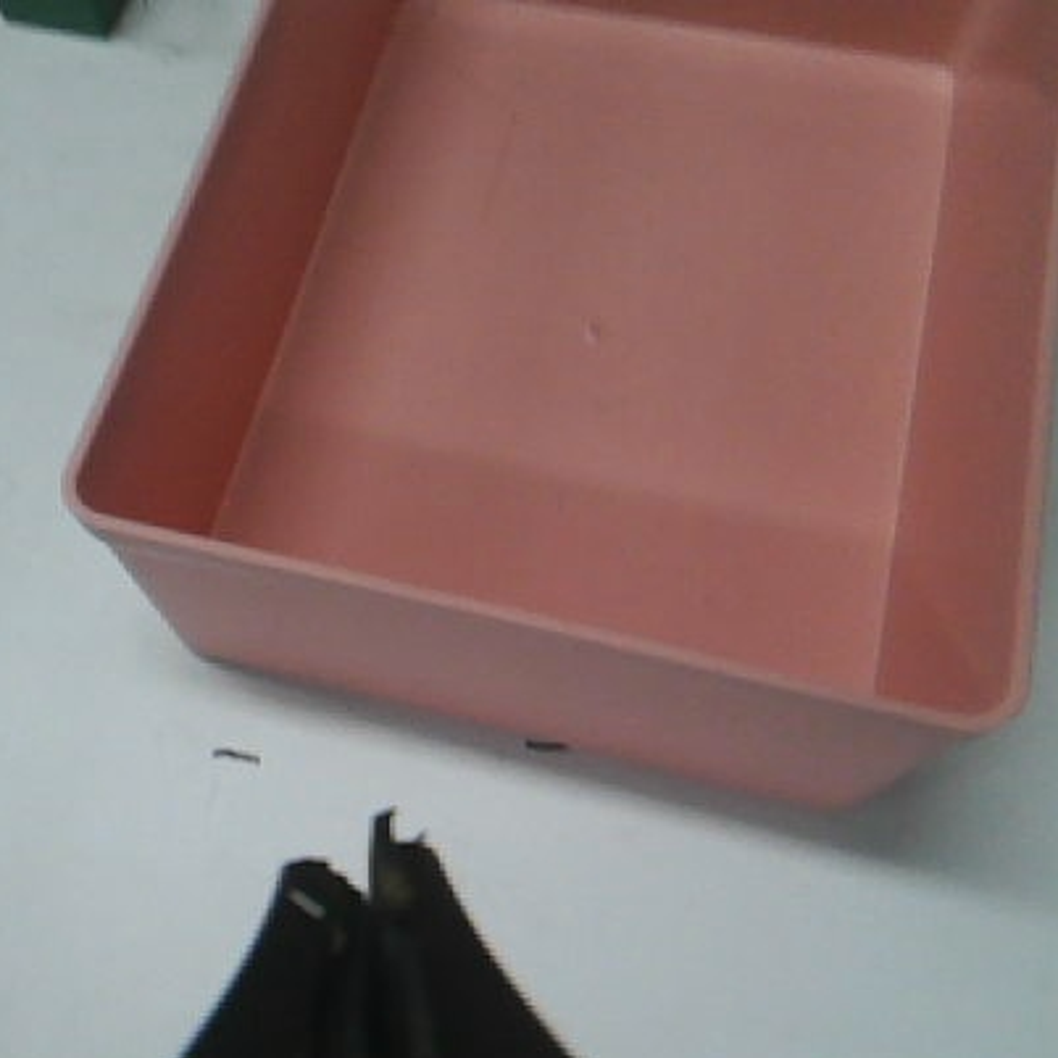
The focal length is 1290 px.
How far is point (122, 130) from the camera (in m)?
0.53
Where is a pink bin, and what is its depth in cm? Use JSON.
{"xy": [577, 388], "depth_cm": 45.7}
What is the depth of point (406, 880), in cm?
10.6
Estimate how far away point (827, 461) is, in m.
0.44
